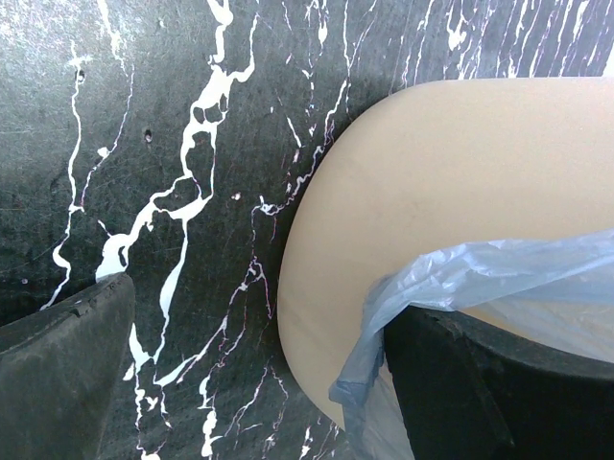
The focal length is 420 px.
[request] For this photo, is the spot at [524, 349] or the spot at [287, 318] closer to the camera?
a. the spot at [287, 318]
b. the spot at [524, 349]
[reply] b
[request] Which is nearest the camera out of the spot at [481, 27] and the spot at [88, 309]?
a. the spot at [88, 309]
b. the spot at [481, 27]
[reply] a
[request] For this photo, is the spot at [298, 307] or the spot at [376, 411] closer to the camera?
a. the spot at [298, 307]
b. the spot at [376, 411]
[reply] b
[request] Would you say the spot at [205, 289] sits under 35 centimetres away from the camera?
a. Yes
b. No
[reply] a
